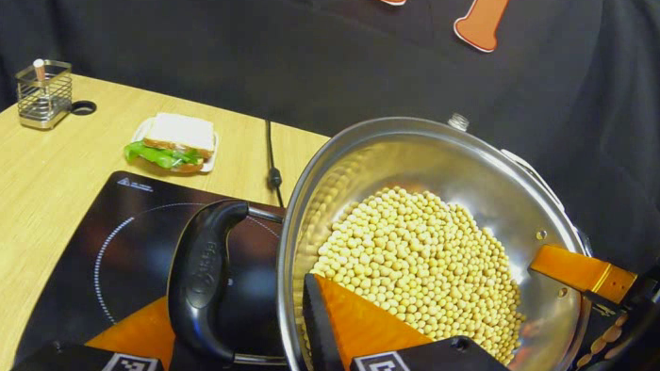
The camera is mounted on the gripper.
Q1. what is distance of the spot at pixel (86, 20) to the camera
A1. About 436 mm.

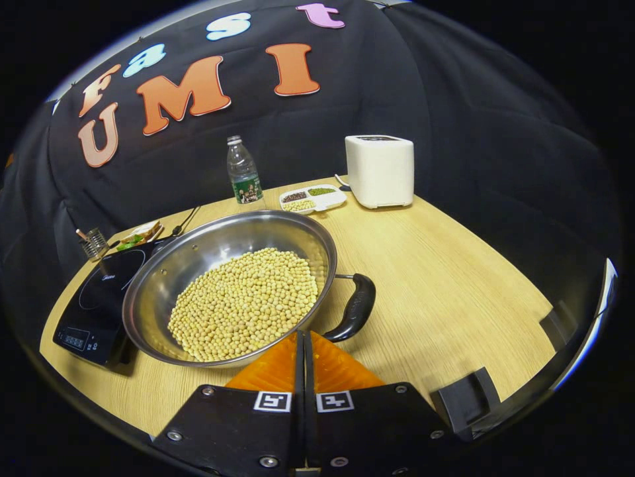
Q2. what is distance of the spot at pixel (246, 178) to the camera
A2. About 381 mm.

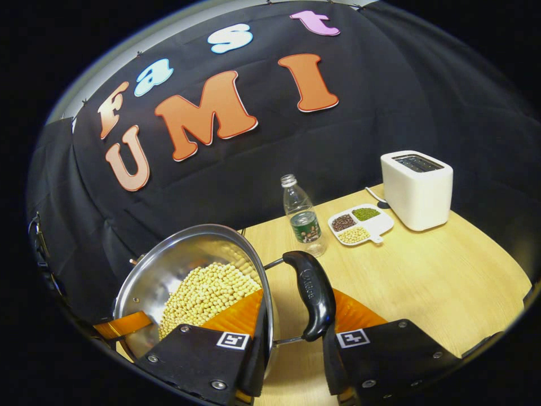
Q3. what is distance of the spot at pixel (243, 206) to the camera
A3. About 675 mm.

